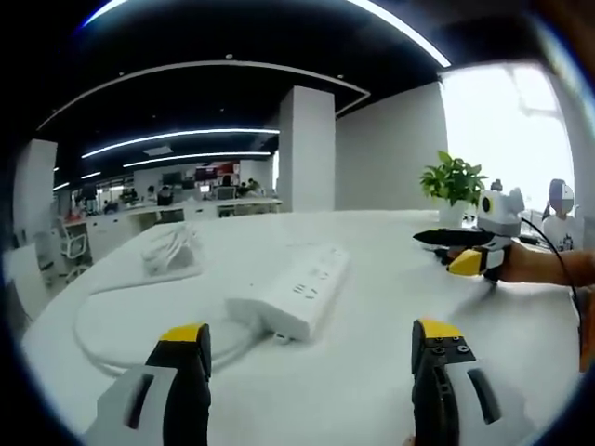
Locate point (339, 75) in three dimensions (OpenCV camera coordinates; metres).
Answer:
(0.503, -2.424, 2.268)

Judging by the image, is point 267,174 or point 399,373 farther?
point 267,174

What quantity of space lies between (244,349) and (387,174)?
3.154 metres

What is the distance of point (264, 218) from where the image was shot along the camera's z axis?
87.0 cm

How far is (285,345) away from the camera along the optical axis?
14.9 cm

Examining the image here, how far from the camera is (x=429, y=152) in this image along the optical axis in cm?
207.5

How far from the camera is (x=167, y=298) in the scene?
0.201 m

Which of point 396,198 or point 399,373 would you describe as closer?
point 399,373

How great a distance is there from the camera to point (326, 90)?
2.789 meters

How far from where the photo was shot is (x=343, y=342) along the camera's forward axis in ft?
0.494

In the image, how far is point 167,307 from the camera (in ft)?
0.602

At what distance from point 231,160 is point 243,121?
52.86 inches

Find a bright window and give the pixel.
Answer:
(507, 130)

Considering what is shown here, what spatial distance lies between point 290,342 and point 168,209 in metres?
2.656

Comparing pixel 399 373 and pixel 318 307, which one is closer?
pixel 399 373

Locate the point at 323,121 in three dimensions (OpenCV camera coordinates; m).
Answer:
(0.286, -1.892, 2.915)

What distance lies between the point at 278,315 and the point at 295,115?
321.3 cm

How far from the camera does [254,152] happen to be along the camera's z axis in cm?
516.6
